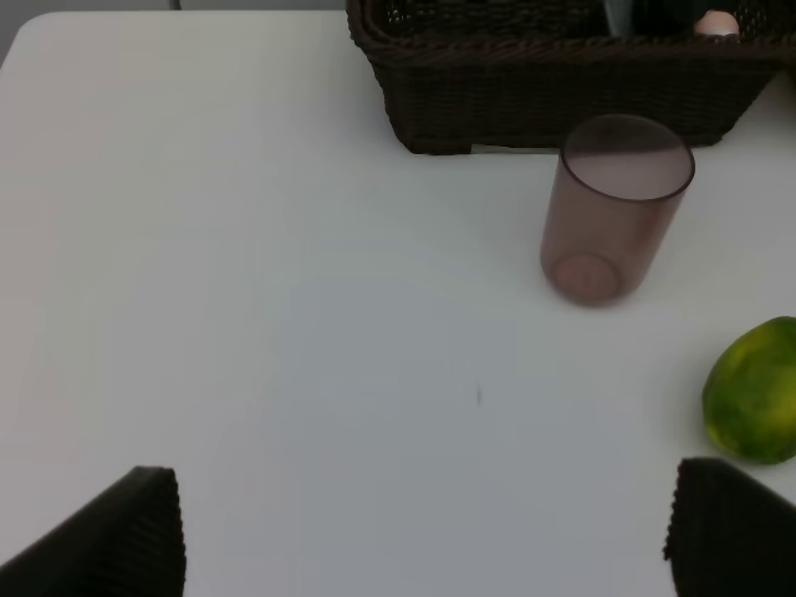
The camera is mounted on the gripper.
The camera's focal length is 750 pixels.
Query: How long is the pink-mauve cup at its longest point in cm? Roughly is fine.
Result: around 11 centimeters
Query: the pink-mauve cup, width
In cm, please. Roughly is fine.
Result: Just about 6 centimeters.
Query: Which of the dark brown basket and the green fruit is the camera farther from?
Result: The dark brown basket sits farther back.
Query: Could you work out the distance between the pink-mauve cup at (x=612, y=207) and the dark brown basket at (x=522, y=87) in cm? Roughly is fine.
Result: Around 13 centimeters.
